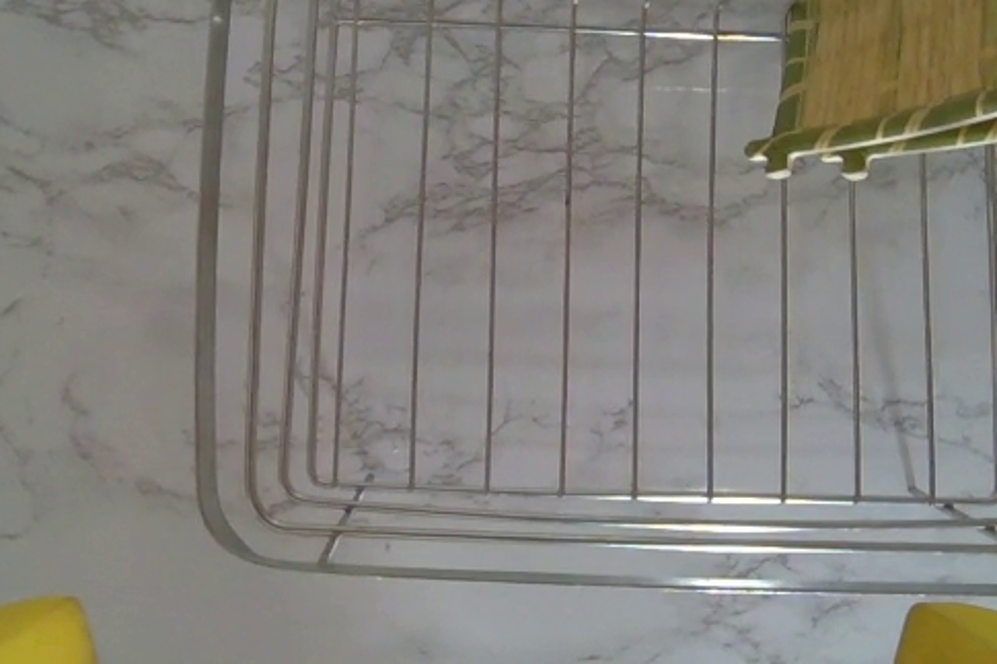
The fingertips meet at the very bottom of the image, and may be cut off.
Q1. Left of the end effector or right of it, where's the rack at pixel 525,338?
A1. Right

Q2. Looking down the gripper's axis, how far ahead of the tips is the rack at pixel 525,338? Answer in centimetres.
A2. 25.1 cm

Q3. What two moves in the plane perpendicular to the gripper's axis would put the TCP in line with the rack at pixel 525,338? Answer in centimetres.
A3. 1.2 cm right, 7.9 cm down

